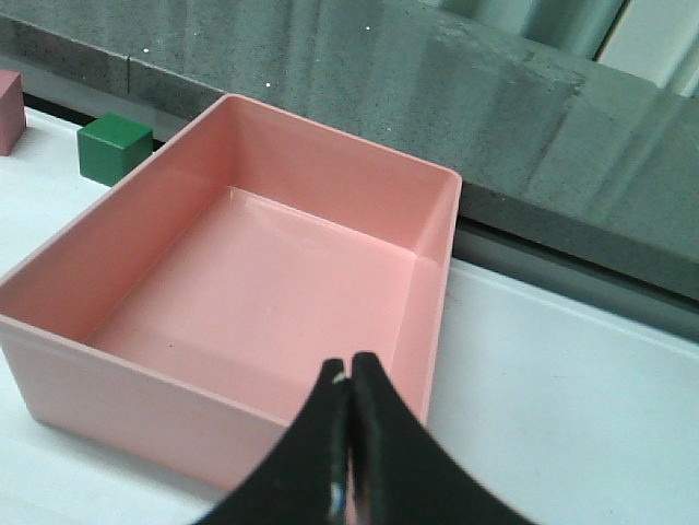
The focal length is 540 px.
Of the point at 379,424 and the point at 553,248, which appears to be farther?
the point at 553,248

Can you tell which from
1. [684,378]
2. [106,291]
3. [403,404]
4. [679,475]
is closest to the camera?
[403,404]

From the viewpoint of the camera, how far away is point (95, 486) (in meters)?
0.319

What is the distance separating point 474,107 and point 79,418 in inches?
21.85

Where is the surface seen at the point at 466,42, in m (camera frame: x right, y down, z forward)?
(0.200, -0.342, 0.893)

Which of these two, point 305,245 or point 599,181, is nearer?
point 305,245

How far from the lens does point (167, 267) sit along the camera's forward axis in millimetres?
456

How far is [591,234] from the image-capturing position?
52.4 centimetres

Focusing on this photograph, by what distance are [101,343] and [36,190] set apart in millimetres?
199

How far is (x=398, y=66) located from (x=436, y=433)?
49.7 centimetres

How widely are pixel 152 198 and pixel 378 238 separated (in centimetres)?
23.7

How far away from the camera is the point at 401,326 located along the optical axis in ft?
1.551

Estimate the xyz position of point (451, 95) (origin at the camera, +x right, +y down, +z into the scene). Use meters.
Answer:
(0.135, -0.196, 0.689)

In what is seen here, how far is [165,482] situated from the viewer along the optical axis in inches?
12.99

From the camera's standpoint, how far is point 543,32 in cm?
102.4

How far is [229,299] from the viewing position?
44.8 centimetres

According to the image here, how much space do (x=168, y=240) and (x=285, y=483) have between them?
16.87 inches

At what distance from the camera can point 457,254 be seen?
1.919 ft

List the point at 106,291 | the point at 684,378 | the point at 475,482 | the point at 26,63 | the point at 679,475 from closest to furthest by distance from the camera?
the point at 475,482
the point at 106,291
the point at 679,475
the point at 684,378
the point at 26,63

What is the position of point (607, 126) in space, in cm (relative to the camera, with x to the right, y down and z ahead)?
(36.6, -17.2, 75.8)

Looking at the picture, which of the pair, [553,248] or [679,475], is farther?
[553,248]

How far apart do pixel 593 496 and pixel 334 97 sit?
442mm

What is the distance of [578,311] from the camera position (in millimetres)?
568
